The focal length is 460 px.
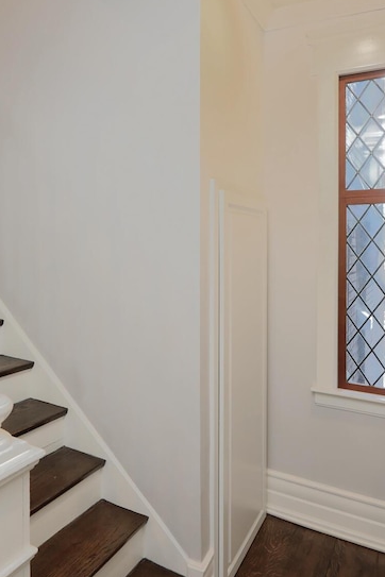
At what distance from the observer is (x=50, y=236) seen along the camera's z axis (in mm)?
2061

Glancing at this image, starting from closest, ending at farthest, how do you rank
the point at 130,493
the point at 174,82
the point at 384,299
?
the point at 174,82, the point at 130,493, the point at 384,299

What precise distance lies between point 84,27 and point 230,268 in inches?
47.1

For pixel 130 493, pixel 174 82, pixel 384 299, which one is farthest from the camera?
pixel 384 299

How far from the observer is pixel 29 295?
7.13 feet

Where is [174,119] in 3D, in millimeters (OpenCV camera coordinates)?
(-68, -633, 1674)

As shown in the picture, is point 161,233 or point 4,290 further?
point 4,290

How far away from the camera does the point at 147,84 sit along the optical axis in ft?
5.63

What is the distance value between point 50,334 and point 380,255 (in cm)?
163

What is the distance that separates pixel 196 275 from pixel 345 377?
1175 mm

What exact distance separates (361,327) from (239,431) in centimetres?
83

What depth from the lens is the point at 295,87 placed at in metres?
2.36

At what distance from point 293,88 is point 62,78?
3.88 feet

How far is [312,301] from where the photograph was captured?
245cm

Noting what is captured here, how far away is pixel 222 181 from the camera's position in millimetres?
1860

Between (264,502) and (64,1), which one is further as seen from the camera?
(264,502)

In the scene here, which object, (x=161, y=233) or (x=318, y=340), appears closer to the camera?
(x=161, y=233)

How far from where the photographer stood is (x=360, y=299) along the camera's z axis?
2.43m

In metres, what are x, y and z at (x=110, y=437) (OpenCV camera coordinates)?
(-0.36, 0.62, 2.01)

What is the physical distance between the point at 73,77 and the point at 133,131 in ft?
1.40

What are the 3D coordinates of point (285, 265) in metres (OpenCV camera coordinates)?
(0.48, -0.13, 2.49)

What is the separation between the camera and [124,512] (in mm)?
1945

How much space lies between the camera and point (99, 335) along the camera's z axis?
197 centimetres
